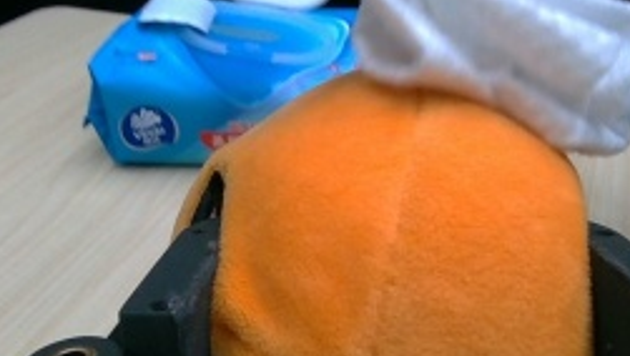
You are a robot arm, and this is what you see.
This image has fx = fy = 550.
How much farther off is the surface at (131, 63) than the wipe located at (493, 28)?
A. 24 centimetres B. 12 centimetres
A
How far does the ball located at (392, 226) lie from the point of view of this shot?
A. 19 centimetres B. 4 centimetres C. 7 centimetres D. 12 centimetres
C
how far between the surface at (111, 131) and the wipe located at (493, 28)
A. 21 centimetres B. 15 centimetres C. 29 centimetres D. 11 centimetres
C
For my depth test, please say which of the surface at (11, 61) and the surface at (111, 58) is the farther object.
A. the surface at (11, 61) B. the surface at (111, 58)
A
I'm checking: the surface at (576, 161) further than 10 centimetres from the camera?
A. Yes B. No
A
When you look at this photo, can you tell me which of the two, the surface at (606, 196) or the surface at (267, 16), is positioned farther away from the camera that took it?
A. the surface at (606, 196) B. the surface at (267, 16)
B
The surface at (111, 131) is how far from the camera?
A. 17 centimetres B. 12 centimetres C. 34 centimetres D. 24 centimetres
C
